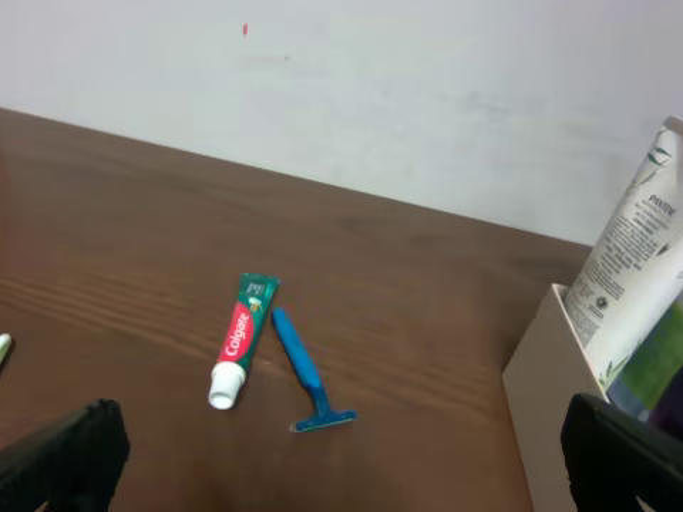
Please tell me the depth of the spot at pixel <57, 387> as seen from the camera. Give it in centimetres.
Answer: 27.9 centimetres
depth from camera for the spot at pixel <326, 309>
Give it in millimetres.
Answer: 396 millimetres
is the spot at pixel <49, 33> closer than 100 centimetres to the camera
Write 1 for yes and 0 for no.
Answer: 1
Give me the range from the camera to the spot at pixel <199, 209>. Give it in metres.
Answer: 0.499 metres
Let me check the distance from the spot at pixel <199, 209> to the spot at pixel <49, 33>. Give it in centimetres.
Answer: 32.4 centimetres
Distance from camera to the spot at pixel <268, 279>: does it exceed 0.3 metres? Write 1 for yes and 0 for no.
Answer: 1
